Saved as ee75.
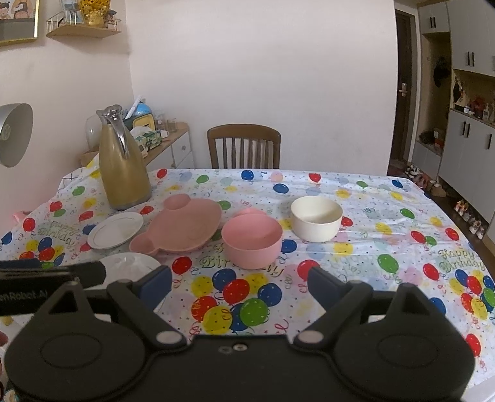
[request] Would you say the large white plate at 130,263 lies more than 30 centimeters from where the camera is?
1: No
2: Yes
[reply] 2: Yes
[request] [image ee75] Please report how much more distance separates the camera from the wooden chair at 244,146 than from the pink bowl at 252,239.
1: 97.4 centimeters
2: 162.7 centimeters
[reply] 1: 97.4 centimeters
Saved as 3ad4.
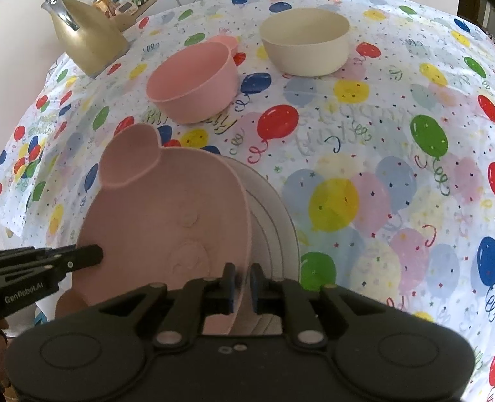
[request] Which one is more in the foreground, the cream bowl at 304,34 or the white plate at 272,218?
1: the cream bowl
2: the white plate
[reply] 2: the white plate
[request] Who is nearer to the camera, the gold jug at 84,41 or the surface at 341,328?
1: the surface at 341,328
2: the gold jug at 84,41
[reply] 1: the surface at 341,328
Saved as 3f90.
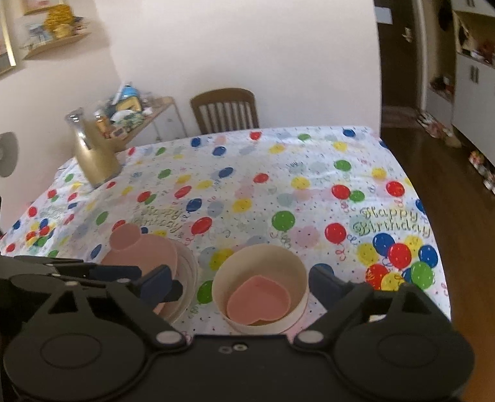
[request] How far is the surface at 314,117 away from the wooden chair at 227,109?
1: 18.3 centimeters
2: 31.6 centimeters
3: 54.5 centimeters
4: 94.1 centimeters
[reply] 3: 54.5 centimeters
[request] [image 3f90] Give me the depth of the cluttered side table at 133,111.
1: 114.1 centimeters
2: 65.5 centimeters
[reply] 1: 114.1 centimeters
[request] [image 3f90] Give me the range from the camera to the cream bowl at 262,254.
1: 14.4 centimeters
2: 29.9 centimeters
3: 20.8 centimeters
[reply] 2: 29.9 centimeters
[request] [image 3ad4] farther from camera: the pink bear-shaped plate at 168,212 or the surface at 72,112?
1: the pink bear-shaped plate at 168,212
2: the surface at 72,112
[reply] 2: the surface at 72,112
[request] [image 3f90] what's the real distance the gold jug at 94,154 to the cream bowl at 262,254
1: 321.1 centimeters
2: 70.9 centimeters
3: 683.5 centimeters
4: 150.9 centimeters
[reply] 2: 70.9 centimeters
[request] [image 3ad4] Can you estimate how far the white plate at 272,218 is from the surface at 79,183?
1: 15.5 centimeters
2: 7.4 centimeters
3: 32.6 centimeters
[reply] 3: 32.6 centimeters
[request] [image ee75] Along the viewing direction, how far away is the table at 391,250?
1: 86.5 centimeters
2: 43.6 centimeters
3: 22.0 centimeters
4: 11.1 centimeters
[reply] 2: 43.6 centimeters
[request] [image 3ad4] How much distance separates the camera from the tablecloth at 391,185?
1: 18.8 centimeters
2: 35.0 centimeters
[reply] 1: 18.8 centimeters
